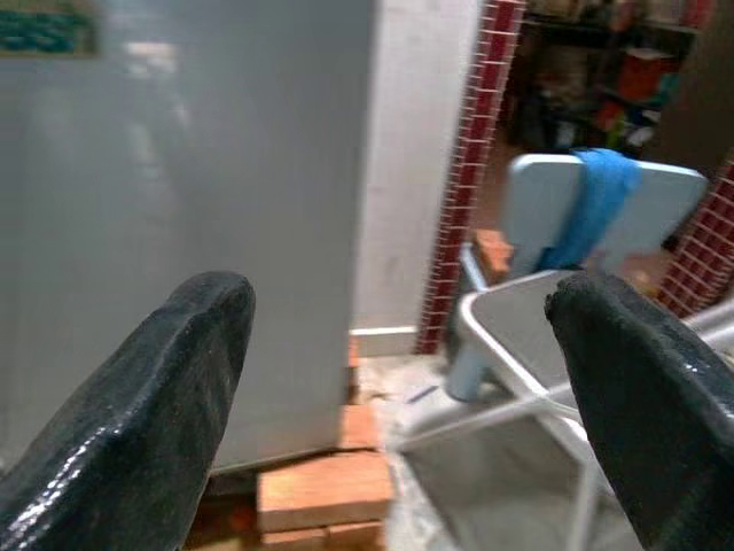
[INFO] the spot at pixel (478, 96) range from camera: 35.8 in.
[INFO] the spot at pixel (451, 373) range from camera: 45.9 in.
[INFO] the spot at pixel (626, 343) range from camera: 3.0 in.
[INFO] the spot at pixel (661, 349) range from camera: 2.7 in.
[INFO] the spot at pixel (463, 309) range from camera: 31.4 in.
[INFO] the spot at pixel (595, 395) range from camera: 3.4 in.
